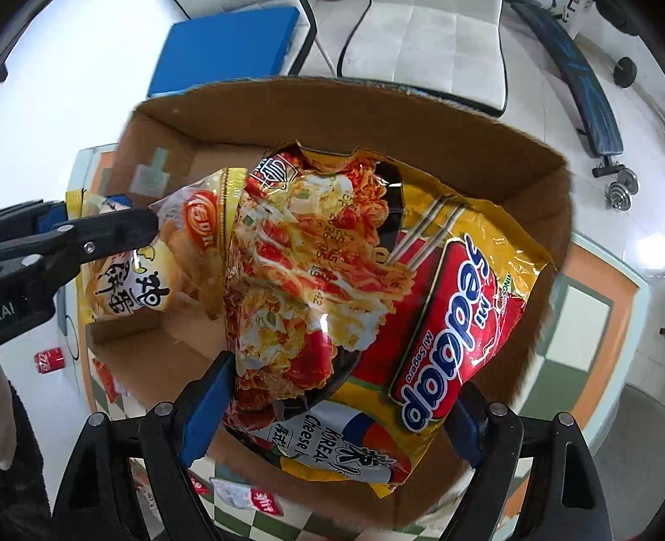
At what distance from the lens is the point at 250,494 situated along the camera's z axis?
0.836 feet

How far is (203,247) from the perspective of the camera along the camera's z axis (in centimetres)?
12.0

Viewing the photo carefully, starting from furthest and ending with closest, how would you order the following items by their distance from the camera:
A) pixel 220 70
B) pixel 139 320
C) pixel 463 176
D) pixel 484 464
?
pixel 220 70
pixel 139 320
pixel 463 176
pixel 484 464

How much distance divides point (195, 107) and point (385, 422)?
0.26 metres

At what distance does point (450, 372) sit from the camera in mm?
69

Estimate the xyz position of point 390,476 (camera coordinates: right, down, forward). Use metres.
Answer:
(0.023, 0.081, 0.079)

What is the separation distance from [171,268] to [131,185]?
6.88 inches

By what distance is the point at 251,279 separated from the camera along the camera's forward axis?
86 millimetres

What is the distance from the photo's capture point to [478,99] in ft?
1.39

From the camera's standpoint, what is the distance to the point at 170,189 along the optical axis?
252 mm

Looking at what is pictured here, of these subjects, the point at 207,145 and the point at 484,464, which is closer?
the point at 484,464

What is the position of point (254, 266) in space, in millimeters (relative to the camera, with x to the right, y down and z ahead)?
(-26, -1, 84)

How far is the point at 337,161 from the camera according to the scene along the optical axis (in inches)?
3.50

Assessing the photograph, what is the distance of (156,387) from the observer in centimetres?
16.7

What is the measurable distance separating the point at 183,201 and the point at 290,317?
0.288 feet

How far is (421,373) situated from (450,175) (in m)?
0.16

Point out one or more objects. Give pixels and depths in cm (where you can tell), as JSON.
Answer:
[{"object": "egg-roll bag", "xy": [160, 257], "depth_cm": 11.0}, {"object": "noodle packet", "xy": [357, 300], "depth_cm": 7.7}, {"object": "cardboard box", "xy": [541, 197]}]

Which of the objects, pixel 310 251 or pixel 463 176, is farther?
pixel 463 176
